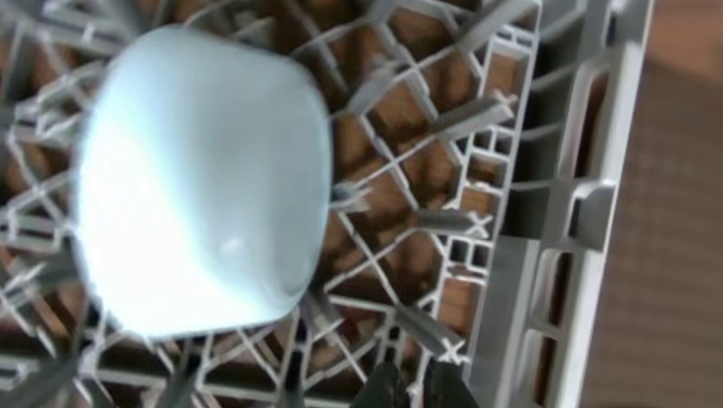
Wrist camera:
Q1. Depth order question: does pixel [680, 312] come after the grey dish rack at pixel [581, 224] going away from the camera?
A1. Yes.

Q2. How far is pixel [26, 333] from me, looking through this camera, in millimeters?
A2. 263 millimeters.

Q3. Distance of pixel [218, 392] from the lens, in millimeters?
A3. 273 millimeters.

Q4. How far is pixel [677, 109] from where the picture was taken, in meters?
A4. 0.341 meters.

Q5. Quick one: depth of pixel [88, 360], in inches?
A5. 10.4 inches.

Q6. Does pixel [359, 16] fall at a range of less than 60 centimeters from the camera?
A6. Yes.

